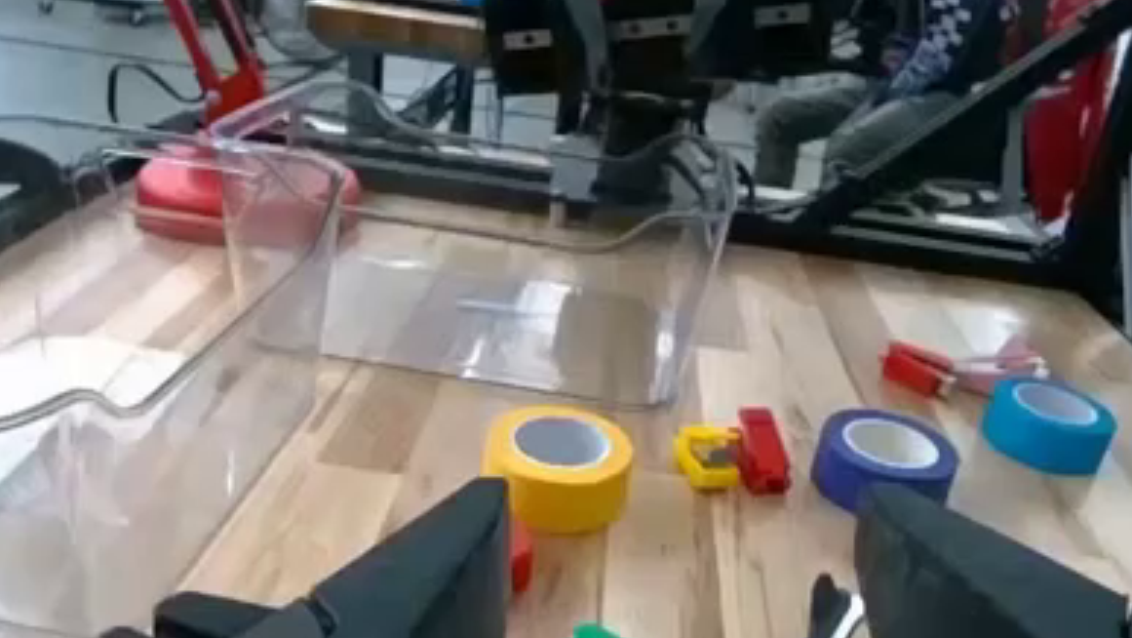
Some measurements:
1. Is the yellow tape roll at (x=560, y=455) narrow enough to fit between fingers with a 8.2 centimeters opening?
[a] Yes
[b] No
[a]
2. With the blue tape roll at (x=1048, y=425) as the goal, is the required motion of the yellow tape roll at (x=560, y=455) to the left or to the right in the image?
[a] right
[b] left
[a]
